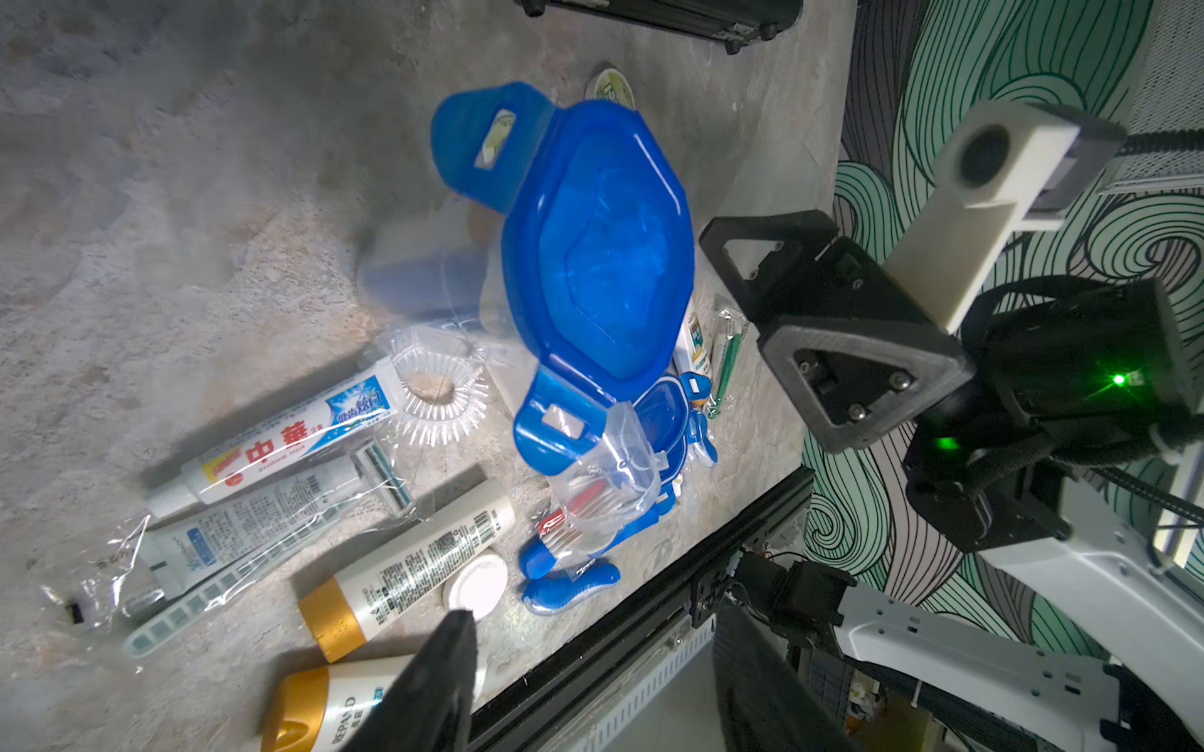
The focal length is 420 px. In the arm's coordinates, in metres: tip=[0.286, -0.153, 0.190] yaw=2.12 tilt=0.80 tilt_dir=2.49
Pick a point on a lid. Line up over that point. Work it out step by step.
Lid: pixel (173, 497)
Where the gripper would land: (356, 433)
Error right in the picture ~ -0.072 m
Error up in the picture ~ -0.010 m
Picture right, in the arm's axes = (cos(yaw), sin(yaw)) = (cos(2.12), sin(2.12)) = (-0.522, 0.853)
Picture up, in the arm's axes = (-sin(yaw), cos(yaw)) = (-0.853, -0.522)
Move = error right * picture right + error up * picture up = -0.072 * (-0.522, 0.853) + (-0.010) * (-0.853, -0.522) = (0.046, -0.056) m
Target = tip + move = (0.286, -0.153) + (0.046, -0.056) = (0.332, -0.209) m
Length of the move = sqrt(0.046**2 + (-0.056)**2) = 0.072 m
Lined up before the move (within 0.02 m)? 0.072 >= 0.02, so no
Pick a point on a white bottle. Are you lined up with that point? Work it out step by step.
White bottle: pixel (365, 596)
Where the gripper would land: (356, 433)
Error right in the picture ~ -0.008 m, after correcting for the viewing angle (in raw pixels, the point is right of the landing spot)
Error up in the picture ~ -0.083 m
Picture right, in the arm's axes = (cos(yaw), sin(yaw)) = (cos(2.12), sin(2.12)) = (-0.522, 0.853)
Picture up, in the arm's axes = (-sin(yaw), cos(yaw)) = (-0.853, -0.522)
Move = error right * picture right + error up * picture up = -0.008 * (-0.522, 0.853) + (-0.083) * (-0.853, -0.522) = (0.075, 0.037) m
Target = tip + move = (0.286, -0.153) + (0.075, 0.037) = (0.361, -0.116) m
Length of the move = sqrt(0.075**2 + 0.037**2) = 0.084 m
Lined up (within 0.02 m)? 0.084 >= 0.02, so no
